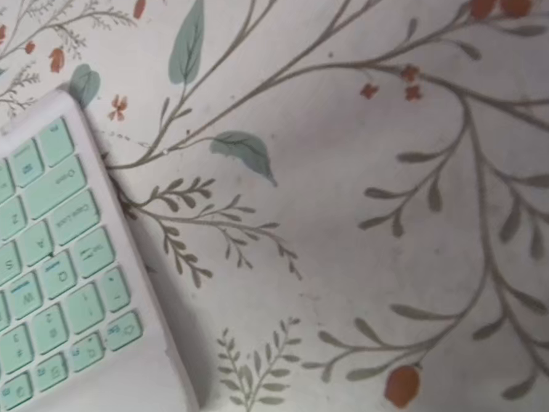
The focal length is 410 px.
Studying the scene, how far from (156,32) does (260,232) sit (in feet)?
0.28

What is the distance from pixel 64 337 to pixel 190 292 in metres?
0.06

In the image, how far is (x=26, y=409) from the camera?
0.482ft

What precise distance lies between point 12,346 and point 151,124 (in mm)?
108

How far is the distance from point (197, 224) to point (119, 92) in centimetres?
6.5

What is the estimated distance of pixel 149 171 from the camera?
15.8cm

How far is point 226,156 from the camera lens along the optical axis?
5.74 inches

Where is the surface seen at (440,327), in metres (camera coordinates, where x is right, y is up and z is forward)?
(0.039, -0.029, 0.120)

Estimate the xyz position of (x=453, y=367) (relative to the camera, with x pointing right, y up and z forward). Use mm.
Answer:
(42, -38, 119)

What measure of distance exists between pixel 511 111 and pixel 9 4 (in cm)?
22.6

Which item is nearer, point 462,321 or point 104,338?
point 462,321

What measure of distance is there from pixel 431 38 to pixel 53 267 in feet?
0.49

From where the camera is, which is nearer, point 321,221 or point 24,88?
point 321,221

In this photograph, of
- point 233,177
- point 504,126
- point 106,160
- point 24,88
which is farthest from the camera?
point 24,88

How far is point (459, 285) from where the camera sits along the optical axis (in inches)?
4.71

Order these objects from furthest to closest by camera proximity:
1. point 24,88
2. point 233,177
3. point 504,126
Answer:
1. point 24,88
2. point 233,177
3. point 504,126

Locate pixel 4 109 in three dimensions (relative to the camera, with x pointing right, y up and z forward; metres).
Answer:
(-0.146, 0.051, 0.198)

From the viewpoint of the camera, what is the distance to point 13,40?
0.648ft

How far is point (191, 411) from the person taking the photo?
138mm

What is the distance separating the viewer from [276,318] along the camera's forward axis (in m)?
0.14

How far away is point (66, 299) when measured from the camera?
15.3 cm

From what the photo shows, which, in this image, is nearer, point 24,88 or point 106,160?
point 106,160

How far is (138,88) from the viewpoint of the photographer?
0.16m
